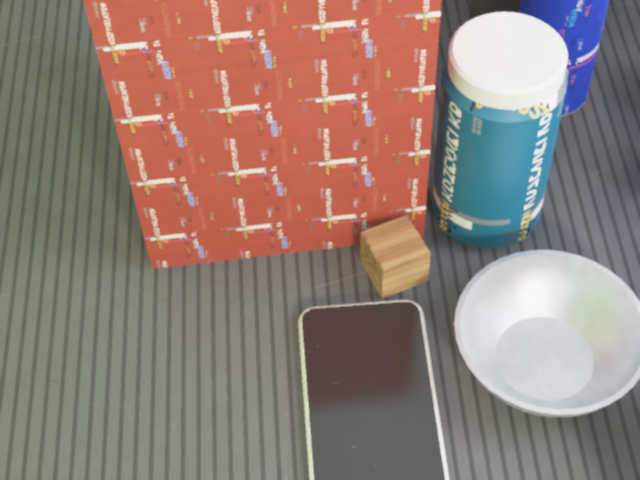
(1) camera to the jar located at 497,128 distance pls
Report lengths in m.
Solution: ~0.597 m
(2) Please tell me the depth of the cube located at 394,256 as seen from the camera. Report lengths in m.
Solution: ~0.650 m
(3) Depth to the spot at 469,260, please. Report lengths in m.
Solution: ~0.684 m
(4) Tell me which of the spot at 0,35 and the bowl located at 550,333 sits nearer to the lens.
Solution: the bowl located at 550,333
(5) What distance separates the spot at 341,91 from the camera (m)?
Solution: ~0.584 m
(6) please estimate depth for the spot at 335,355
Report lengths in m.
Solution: ~0.637 m
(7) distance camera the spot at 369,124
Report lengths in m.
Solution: ~0.606 m
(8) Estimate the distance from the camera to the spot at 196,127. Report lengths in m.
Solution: ~0.592 m
